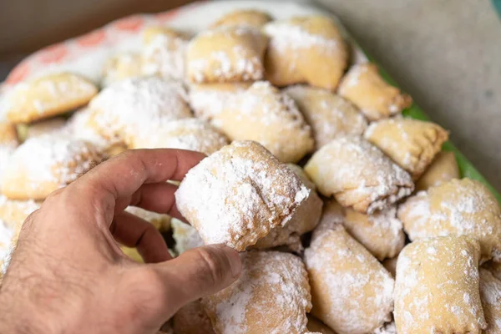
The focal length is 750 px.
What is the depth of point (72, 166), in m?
0.47
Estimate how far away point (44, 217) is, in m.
0.35
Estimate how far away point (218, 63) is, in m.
0.52
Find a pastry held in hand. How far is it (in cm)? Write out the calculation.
Pixel: (239, 194)
Endpoints: (177, 206), (302, 183)
Apparent size = √((302 - 177)² + (206 - 183)²) = 127 px
Actual size ≈ 6.7 cm
Distance = focal length · actual size / apparent size = 750 · 6.7 / 127 = 39.6 cm
